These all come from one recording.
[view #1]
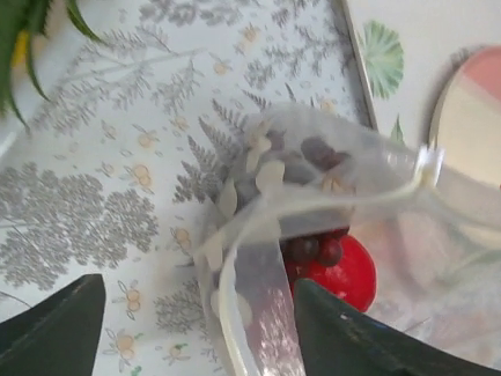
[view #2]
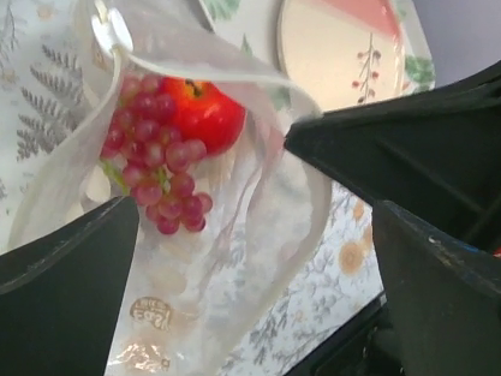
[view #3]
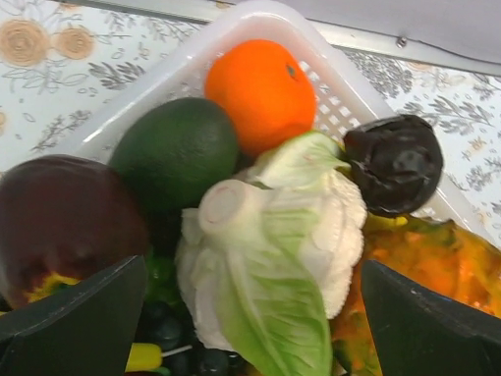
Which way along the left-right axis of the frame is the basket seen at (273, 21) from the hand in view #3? Right
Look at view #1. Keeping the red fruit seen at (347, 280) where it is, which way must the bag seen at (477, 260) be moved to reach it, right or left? Left
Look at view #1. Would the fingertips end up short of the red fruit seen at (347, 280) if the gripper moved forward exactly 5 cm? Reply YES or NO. YES
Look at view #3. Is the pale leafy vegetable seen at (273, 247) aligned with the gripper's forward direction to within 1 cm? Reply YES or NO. NO
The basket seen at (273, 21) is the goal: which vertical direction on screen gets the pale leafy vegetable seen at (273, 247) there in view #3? Up
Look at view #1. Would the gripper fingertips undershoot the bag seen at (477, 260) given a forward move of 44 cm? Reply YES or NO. NO
